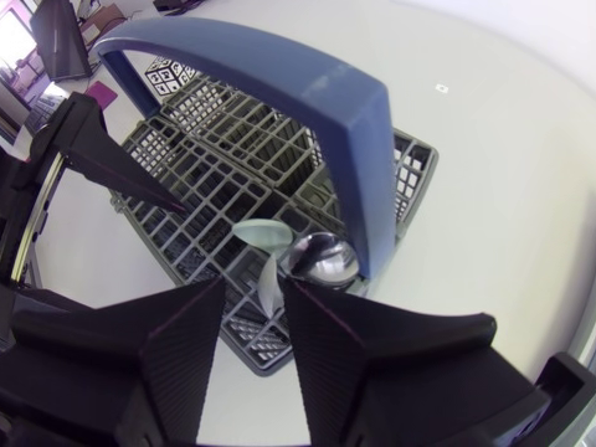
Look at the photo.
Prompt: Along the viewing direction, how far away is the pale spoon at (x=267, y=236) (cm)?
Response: 12.6 cm.

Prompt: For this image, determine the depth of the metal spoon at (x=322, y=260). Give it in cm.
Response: 12.2 cm.

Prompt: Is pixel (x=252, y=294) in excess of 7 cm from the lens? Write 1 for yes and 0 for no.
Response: 1

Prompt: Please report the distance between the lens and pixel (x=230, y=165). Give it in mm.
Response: 166 mm.

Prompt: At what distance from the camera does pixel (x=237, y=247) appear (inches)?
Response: 5.7 in.

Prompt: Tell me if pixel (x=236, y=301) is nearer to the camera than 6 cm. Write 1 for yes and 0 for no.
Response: 0

